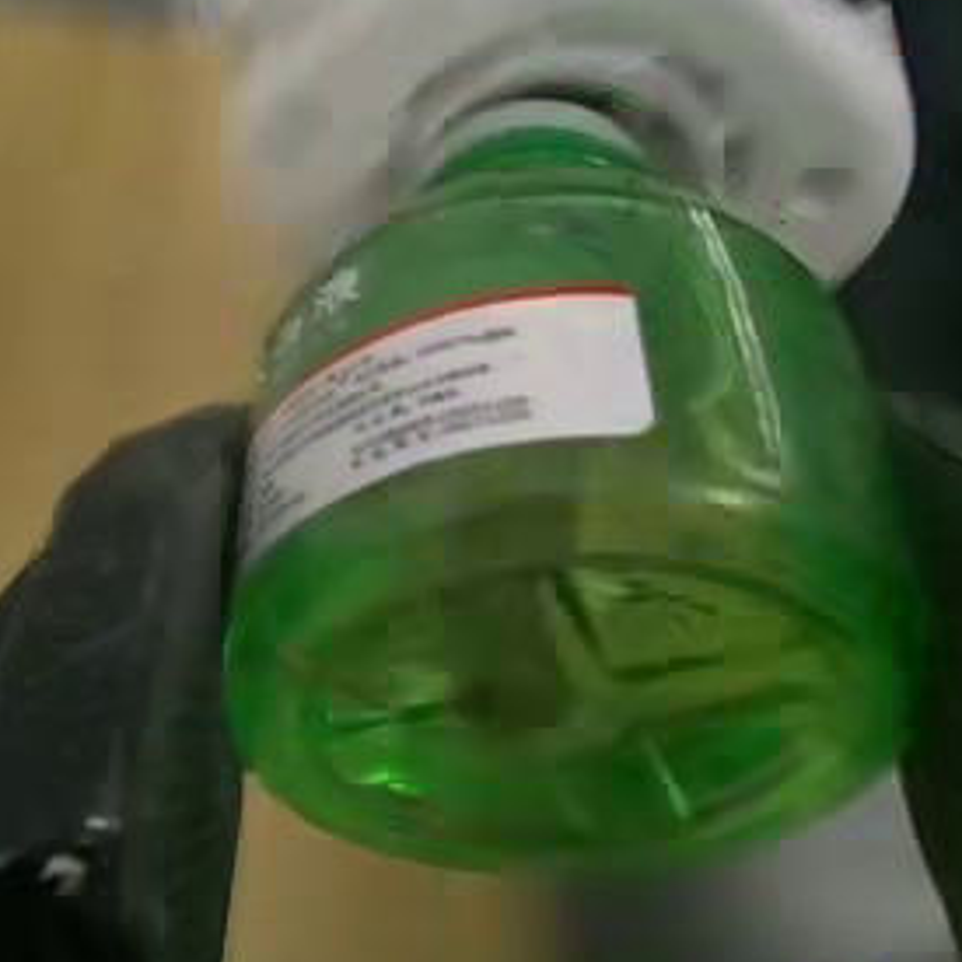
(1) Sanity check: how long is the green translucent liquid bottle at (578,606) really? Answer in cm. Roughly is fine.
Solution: 5 centimetres.
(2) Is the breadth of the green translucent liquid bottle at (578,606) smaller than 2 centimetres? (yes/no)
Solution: No.
